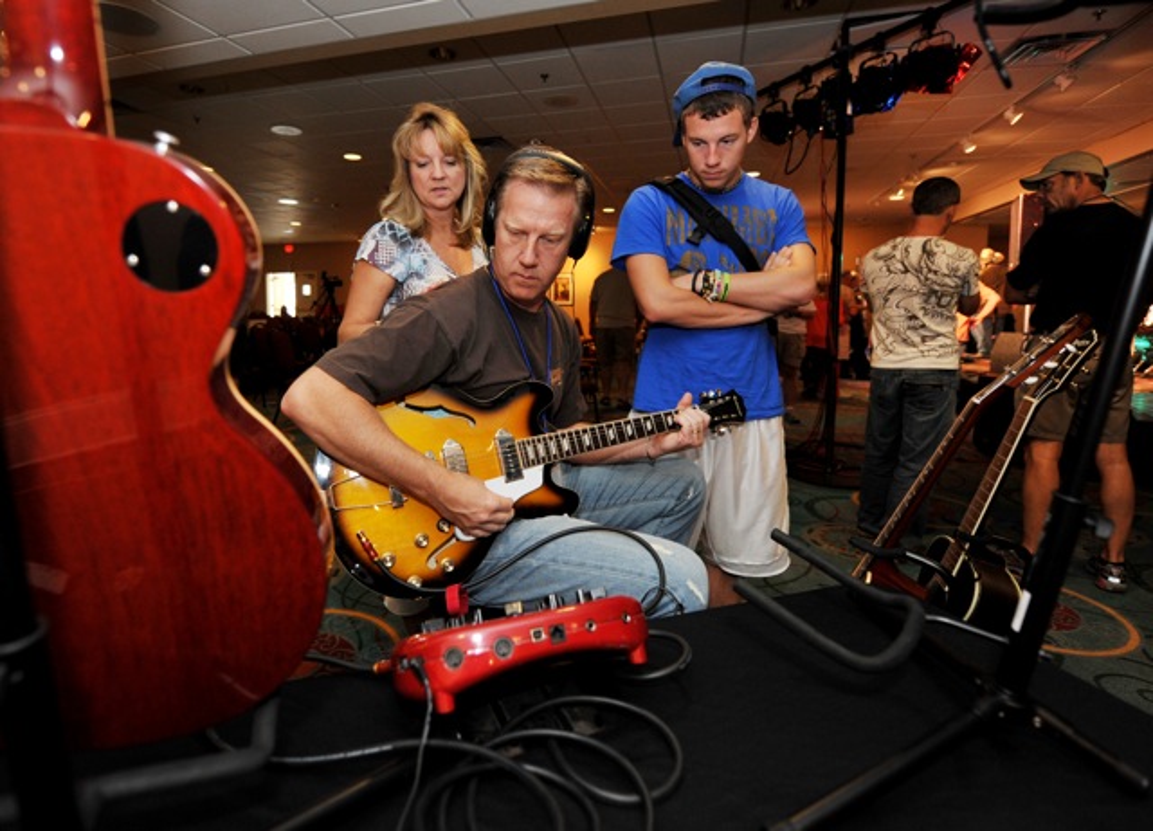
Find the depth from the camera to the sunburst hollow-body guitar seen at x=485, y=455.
63.3in
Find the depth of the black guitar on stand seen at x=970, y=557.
79.6in
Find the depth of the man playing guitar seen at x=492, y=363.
63.8in
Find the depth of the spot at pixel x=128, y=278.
26.8in
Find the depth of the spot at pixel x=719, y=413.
73.9in
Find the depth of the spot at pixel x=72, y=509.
27.4in
